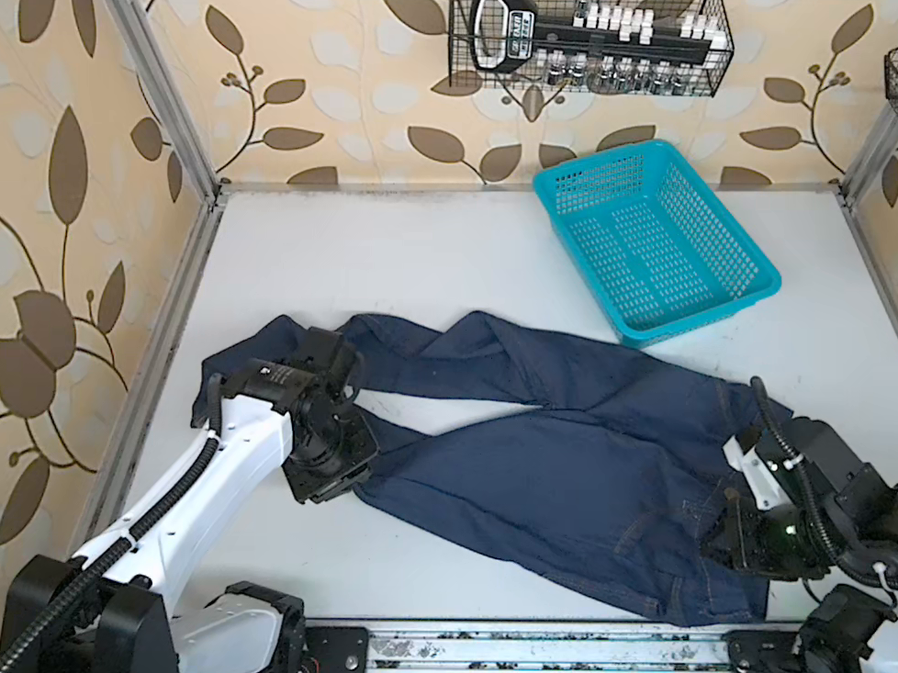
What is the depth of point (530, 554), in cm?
82.1
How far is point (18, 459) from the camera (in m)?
0.791
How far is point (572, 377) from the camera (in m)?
0.959
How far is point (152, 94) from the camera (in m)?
1.080
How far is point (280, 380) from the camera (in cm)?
60.3
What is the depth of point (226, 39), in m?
1.032
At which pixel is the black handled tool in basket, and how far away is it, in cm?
(503, 17), 84.0 cm
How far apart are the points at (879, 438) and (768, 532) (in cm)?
40.5
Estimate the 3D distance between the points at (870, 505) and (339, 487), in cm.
51.2
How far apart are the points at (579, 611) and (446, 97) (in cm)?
77.3
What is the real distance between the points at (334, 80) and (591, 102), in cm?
42.1
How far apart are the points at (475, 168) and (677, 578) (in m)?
0.744
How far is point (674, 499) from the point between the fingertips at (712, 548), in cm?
7.2
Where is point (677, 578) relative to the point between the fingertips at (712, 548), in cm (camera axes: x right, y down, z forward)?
-2.4, 5.8, 5.2
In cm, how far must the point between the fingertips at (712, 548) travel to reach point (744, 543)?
11.0
